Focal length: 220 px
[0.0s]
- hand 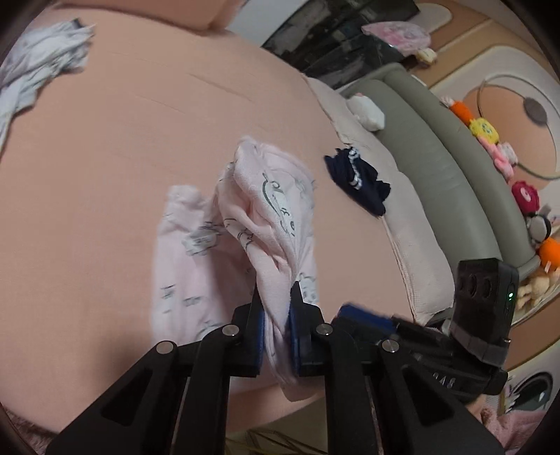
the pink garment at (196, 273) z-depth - 16 centimeters.
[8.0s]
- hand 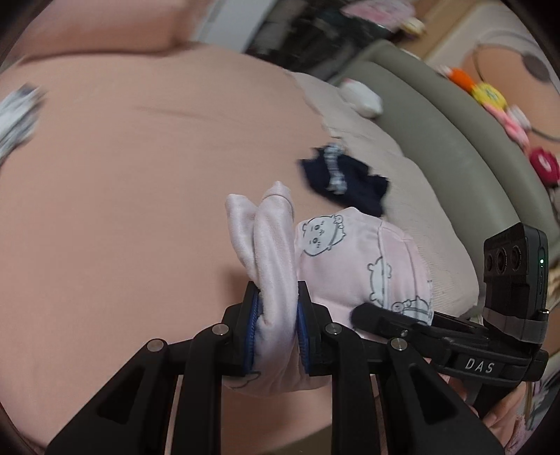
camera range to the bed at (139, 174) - 24 centimeters.
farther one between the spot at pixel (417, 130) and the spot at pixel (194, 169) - The spot at pixel (417, 130).
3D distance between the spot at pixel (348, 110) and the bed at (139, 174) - 93 centimeters.
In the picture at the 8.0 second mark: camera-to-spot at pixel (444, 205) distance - 66 centimeters.
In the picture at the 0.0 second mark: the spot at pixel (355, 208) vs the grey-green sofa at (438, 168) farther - The grey-green sofa at (438, 168).
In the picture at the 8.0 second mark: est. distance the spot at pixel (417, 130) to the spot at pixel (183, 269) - 105 centimeters.
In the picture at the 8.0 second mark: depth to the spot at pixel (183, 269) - 21 centimeters.
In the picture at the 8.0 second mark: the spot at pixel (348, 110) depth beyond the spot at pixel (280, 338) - 76 centimeters.
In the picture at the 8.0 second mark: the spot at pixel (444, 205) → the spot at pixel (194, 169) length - 87 centimeters.
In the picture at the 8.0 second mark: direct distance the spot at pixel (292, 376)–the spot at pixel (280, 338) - 3 centimeters.
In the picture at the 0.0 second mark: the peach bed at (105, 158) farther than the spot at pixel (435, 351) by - 5 centimeters.
